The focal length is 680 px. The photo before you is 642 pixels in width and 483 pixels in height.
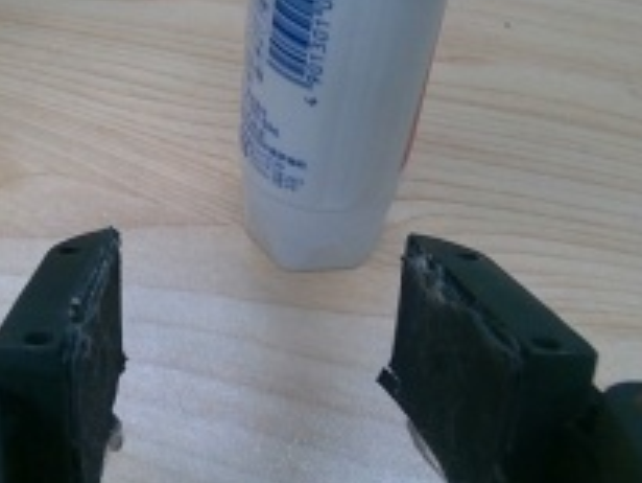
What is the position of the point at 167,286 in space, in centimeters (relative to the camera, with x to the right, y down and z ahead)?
(-3.8, 1.1, 16.6)

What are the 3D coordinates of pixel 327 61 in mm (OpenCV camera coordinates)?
(1, -32, 123)

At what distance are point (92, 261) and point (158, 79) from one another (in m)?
0.138

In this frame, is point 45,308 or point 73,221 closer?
point 45,308

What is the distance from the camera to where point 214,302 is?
0.542 feet

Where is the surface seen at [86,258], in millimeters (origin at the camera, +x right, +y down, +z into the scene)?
(-33, 2, 92)

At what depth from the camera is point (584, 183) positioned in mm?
204

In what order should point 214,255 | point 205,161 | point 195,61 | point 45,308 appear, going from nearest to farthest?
1. point 45,308
2. point 214,255
3. point 205,161
4. point 195,61

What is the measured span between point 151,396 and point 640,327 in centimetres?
11.6

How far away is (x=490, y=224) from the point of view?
0.191 metres

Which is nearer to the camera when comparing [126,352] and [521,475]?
[521,475]

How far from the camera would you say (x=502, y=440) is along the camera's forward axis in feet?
0.265

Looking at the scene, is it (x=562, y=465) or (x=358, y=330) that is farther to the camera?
(x=358, y=330)

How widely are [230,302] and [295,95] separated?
58mm

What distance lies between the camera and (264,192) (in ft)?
0.507

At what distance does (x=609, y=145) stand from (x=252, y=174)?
11.5 cm

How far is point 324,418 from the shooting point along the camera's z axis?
0.150m

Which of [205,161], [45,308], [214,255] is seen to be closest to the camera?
[45,308]

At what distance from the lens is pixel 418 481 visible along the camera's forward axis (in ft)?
0.472

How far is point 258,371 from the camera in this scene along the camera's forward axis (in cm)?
15.5

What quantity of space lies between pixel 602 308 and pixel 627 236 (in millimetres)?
26

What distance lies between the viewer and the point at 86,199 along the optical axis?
0.597 feet

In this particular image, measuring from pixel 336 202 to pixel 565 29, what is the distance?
0.466ft
